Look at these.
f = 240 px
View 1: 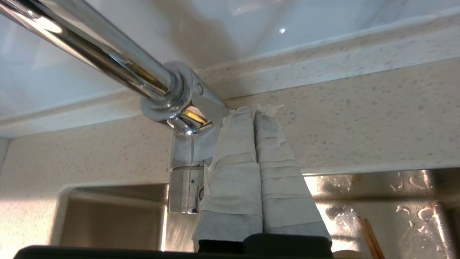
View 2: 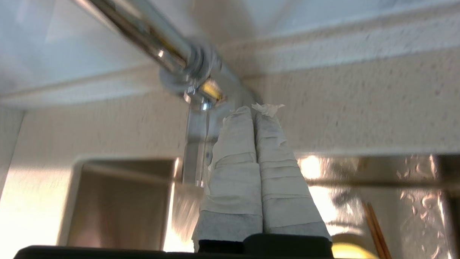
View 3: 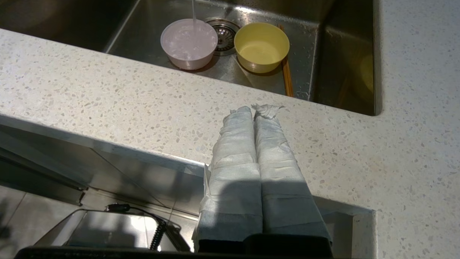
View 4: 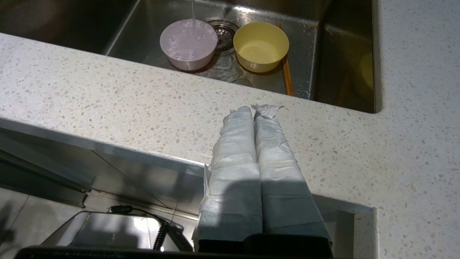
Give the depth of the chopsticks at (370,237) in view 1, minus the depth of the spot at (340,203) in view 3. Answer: 15.2 centimetres
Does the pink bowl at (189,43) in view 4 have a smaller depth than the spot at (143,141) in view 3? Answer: No
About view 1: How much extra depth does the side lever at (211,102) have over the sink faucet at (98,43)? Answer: 7.0 centimetres
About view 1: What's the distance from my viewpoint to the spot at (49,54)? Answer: 24.3 centimetres
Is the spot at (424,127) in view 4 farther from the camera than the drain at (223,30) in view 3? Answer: No
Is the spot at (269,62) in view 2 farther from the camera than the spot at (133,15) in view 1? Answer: Yes
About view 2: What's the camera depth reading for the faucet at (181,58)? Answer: 16.0 centimetres
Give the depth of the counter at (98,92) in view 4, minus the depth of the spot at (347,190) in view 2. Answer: -15.3 centimetres
